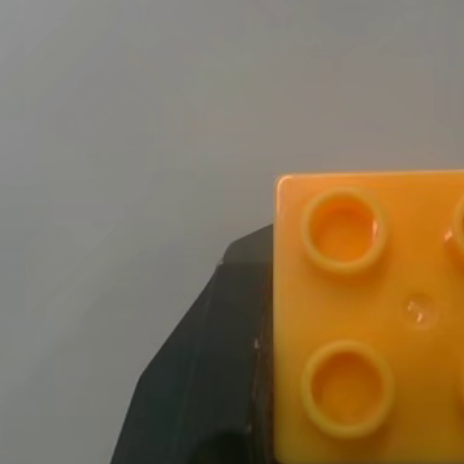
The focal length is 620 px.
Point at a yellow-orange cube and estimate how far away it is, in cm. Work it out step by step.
Pixel: (421, 340)
Edges: (421, 173), (427, 462)
Size in the image = √((427 − 421)² + (462 − 173)²) = 289 px
Real size ≈ 3.3 cm
Distance from the camera = focal length × real size / size in the image = 620 × 3.3 / 289 = 7.1 cm
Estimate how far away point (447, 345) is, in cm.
6.9
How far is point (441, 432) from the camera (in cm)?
6.7
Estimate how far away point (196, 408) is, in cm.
5.9
